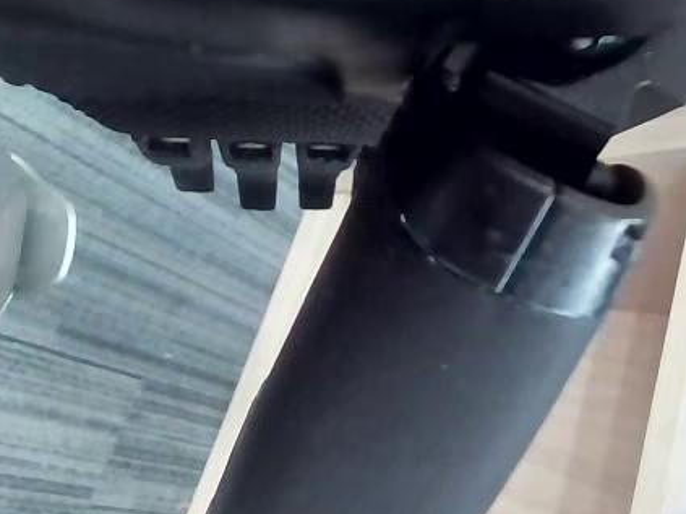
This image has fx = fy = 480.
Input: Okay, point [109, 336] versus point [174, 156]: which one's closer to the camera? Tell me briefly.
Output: Point [174, 156], I think.
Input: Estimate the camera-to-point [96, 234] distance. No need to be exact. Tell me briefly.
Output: Its depth is about 20 inches.
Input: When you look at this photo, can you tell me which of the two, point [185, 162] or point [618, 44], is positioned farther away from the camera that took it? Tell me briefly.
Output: Point [185, 162], I'd say.
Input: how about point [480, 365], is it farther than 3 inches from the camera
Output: No.
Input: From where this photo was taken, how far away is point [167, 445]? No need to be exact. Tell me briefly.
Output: Its depth is about 22 inches.
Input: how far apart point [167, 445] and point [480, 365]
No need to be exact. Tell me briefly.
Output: Just about 23 inches.
